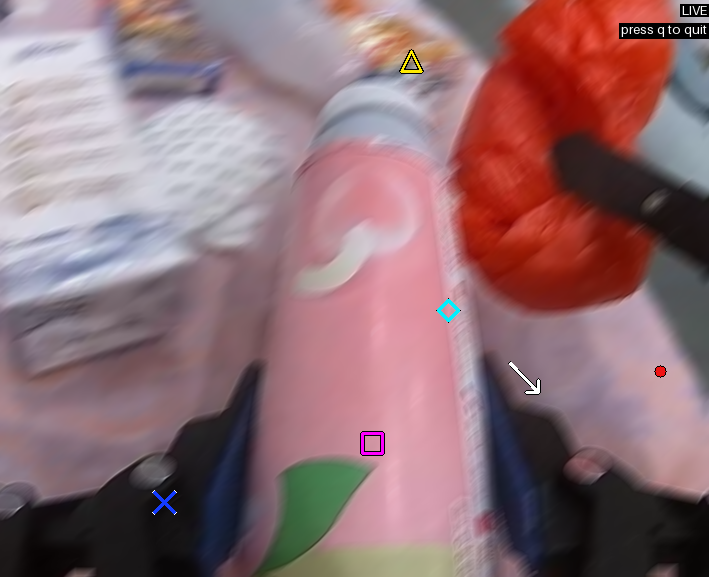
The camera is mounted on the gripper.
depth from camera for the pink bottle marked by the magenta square Maybe 8 cm.
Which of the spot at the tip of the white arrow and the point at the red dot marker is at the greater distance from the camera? The point at the red dot marker is the farther one.
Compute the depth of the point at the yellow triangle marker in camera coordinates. Approximately 30 cm.
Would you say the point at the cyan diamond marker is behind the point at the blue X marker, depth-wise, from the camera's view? Yes
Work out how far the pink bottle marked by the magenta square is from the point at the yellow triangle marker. That's roughly 28 cm.
